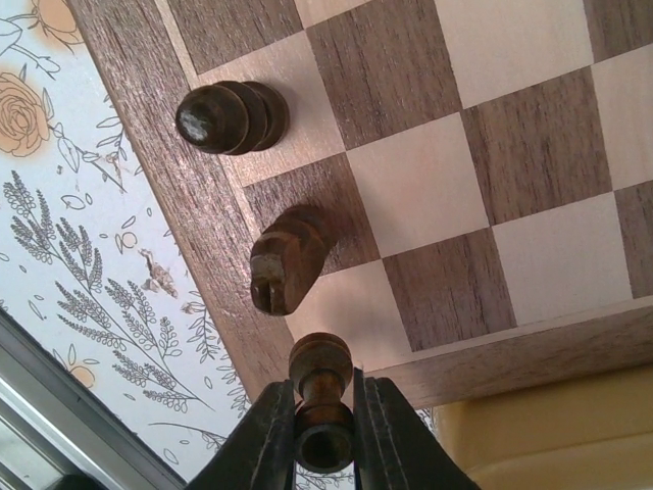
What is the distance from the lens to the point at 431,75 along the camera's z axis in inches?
4.13

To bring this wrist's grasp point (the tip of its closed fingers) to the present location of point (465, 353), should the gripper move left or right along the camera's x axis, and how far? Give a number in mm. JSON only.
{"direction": "right", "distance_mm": 39}

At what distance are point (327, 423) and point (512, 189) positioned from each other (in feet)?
0.24

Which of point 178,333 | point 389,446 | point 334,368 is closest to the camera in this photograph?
point 389,446

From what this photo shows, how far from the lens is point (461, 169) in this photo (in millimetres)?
111

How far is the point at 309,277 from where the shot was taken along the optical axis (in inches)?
3.88

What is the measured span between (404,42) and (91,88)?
10.2 cm

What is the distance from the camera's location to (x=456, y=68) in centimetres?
10.4

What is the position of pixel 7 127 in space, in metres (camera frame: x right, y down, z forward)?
(-0.109, -0.040, 0.148)

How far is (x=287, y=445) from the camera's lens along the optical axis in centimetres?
7.9

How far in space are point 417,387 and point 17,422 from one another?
6.89 inches

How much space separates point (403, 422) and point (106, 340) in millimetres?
142

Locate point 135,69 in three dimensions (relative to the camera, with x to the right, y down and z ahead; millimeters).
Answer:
(-50, -46, 114)

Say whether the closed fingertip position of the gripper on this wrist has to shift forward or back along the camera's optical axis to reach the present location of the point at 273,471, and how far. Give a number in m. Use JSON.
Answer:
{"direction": "back", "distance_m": 0.029}

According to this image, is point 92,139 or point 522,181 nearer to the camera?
point 522,181

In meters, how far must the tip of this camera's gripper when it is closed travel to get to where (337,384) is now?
0.005

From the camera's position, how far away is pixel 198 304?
161 millimetres

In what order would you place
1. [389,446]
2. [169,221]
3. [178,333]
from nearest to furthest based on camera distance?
1. [389,446]
2. [169,221]
3. [178,333]

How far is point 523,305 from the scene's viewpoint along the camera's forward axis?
0.12 m

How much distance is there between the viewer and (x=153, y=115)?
0.12 m

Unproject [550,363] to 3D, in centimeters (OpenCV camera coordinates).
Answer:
(6.4, 3.4, 12.4)

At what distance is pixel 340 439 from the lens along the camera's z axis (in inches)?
3.24

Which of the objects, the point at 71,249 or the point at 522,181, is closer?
the point at 522,181

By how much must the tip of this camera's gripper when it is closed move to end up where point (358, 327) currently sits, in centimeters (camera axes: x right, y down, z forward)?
(0.8, -1.1, 3.3)

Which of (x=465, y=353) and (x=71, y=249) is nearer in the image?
(x=465, y=353)

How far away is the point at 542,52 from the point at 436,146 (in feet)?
0.10

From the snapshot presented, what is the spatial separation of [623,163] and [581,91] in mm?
21
